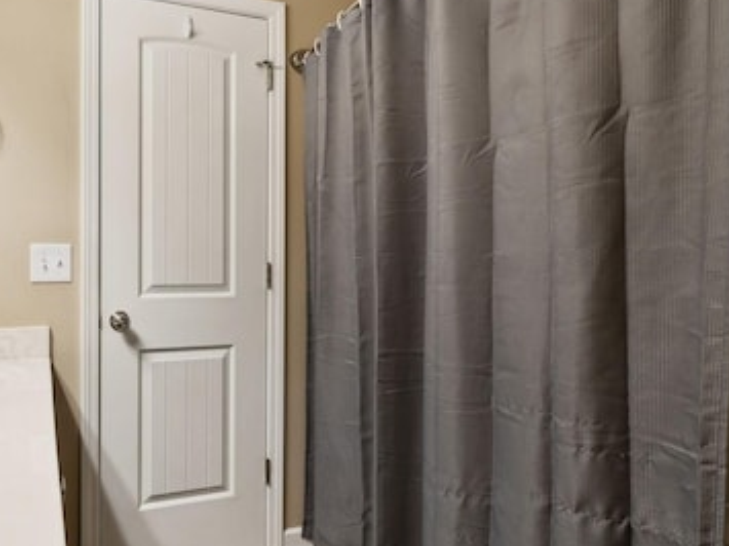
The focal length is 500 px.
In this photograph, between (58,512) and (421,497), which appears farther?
(421,497)

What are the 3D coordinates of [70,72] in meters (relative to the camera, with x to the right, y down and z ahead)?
(-0.97, -0.67, 1.50)

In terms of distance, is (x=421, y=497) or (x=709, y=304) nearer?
(x=709, y=304)

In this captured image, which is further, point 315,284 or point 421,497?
point 315,284

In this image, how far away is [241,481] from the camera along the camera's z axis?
181 centimetres

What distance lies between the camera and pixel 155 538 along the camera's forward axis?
1646 millimetres

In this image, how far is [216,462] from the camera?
1773 mm

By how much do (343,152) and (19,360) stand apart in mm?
1207

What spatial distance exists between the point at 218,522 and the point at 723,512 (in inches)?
60.5

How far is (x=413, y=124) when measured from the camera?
1363 millimetres

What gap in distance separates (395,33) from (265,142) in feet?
2.18

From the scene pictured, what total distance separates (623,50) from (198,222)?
1.31 m

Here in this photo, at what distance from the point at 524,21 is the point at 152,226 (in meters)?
1.23

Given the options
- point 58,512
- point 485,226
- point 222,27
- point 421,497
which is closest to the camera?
point 58,512

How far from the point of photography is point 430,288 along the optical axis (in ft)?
3.90

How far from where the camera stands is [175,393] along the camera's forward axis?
5.55 ft

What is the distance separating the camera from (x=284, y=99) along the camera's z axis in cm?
188

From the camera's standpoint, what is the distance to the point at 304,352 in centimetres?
196

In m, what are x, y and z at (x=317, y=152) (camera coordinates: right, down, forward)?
(-0.18, -0.41, 1.74)

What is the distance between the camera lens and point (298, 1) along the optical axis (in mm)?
1937

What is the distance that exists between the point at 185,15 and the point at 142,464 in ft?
5.22

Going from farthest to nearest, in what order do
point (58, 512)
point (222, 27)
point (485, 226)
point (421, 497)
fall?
point (222, 27), point (421, 497), point (485, 226), point (58, 512)

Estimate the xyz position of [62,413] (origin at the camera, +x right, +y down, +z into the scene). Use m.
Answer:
(-1.01, 0.47, 1.50)
